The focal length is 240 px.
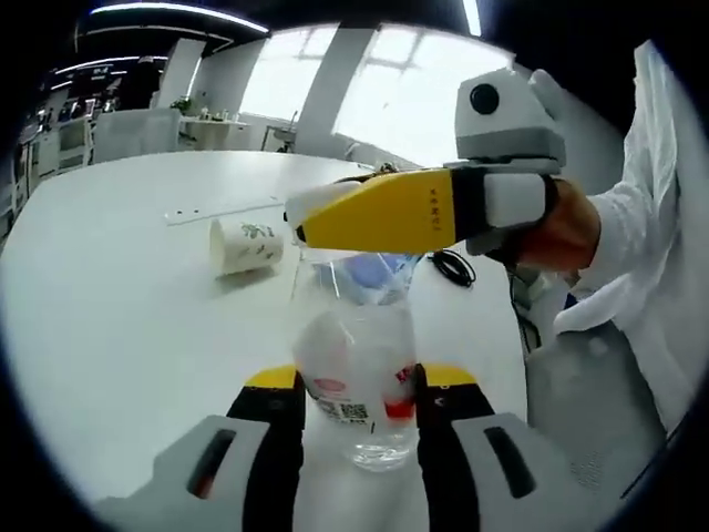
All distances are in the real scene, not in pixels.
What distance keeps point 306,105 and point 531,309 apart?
3532 millimetres

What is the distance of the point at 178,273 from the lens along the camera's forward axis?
8.35 inches

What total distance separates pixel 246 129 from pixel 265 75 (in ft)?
4.563

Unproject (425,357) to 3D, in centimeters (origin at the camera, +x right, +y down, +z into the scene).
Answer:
(7.6, 11.1, 25.2)

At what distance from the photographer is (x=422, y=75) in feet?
6.356

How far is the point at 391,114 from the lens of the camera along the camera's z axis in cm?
226.7

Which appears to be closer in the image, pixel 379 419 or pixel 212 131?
pixel 379 419

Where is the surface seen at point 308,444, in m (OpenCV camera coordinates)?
(-0.038, 0.133, 0.129)

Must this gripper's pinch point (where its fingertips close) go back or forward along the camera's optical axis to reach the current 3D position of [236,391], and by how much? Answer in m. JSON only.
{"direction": "forward", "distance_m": 0.019}

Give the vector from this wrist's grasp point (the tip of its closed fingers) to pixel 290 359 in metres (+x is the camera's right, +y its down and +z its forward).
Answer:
(-0.061, 0.037, 0.067)

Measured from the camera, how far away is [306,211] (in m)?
0.074

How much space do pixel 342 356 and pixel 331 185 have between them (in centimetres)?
6.4

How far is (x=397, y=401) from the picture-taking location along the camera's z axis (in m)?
0.093

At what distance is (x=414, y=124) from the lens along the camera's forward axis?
2189 mm

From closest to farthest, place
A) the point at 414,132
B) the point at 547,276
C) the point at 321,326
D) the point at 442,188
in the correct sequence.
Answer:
the point at 442,188 < the point at 321,326 < the point at 547,276 < the point at 414,132

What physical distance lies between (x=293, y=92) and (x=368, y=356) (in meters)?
3.879

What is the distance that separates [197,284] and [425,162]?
2.501m

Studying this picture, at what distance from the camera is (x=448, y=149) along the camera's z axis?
2.114 metres

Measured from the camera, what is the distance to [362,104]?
237.3cm

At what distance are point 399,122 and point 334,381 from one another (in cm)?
275.1

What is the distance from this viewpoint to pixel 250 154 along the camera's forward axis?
857mm

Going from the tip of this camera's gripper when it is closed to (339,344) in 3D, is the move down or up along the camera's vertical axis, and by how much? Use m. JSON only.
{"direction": "up", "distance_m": 0.019}

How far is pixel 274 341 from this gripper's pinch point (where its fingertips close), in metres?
0.112

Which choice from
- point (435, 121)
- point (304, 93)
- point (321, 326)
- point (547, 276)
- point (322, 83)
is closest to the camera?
point (321, 326)

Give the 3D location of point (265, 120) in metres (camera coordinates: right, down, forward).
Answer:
(-1.556, -2.317, 3.049)

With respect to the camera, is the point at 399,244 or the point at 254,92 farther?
the point at 254,92

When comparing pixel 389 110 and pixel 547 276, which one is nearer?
pixel 547 276
